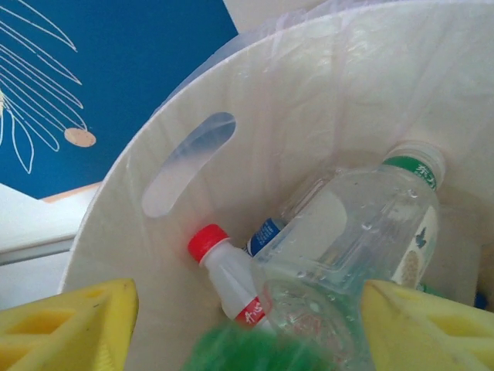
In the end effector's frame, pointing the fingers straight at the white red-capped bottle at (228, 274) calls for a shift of 1.4 centimeters to the left and 7.6 centimeters down.
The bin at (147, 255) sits 12.3 centimeters from the gripper's fingertips.
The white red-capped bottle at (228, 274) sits 11.9 centimeters from the gripper's fingertips.
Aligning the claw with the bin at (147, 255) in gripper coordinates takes 6.7 centimeters to the left and 5.7 centimeters down.
